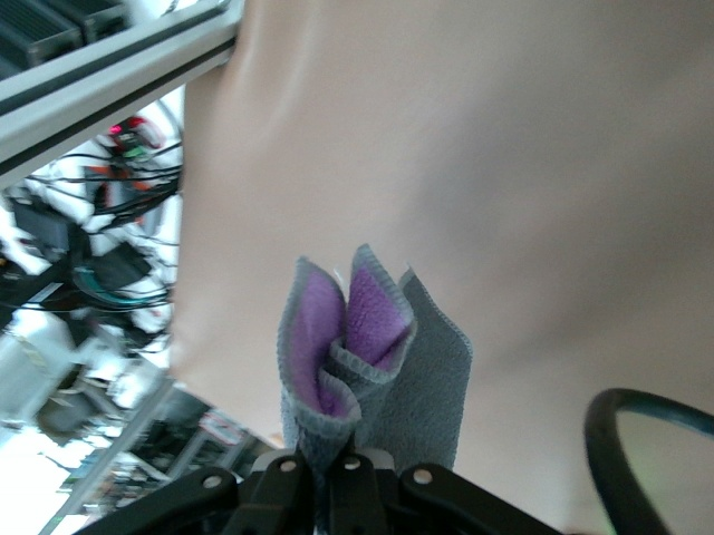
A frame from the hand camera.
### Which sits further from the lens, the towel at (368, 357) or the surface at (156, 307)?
It's the surface at (156, 307).

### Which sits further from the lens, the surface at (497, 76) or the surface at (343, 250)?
It's the surface at (343, 250).

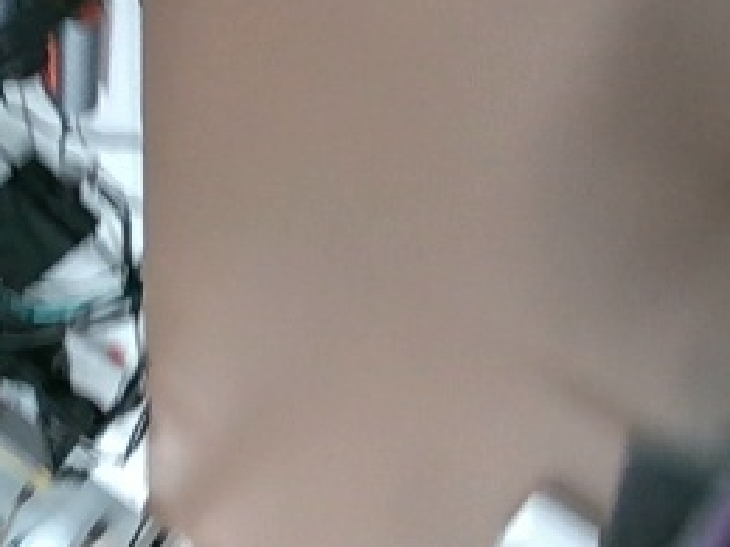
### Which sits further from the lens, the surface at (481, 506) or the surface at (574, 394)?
It's the surface at (481, 506).

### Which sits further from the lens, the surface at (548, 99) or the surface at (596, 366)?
It's the surface at (596, 366).

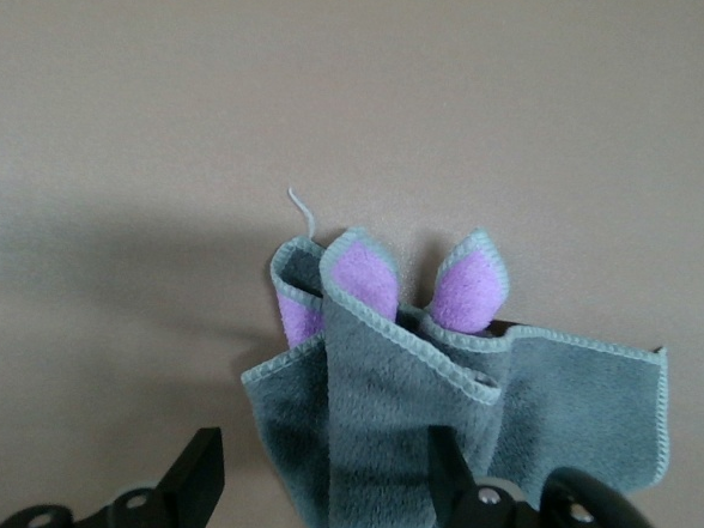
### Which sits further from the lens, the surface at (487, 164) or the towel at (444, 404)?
It's the surface at (487, 164).

